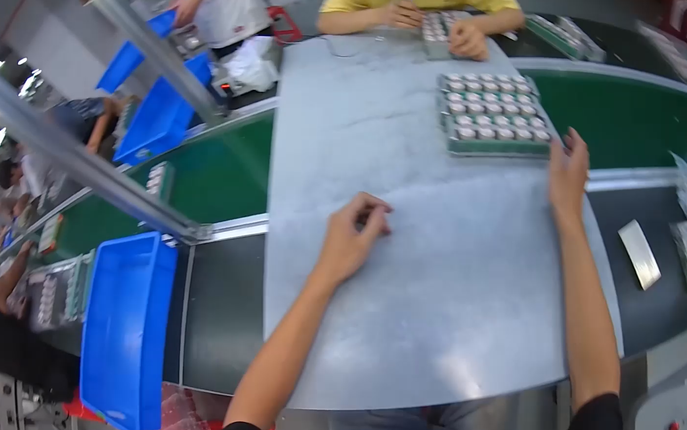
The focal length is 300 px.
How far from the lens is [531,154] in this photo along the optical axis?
1.369 ft

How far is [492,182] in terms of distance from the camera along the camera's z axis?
432 mm

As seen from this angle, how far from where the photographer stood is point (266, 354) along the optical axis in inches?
13.69

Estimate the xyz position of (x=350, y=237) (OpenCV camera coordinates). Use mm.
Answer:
(10, 30, 392)

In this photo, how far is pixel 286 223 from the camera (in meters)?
0.506

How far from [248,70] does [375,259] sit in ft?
1.975

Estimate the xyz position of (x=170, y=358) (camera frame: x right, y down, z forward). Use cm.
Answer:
(-34.3, 27.8, 47.0)

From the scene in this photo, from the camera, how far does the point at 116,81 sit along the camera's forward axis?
2.378ft

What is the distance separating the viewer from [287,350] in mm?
354

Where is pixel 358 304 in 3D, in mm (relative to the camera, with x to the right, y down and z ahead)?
(21, 123, 403)

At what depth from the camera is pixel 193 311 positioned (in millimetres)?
514

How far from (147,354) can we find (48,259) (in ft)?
3.949

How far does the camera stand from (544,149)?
0.411m

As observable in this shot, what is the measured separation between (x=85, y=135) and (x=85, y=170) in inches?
51.22

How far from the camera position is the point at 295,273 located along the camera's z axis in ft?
1.495
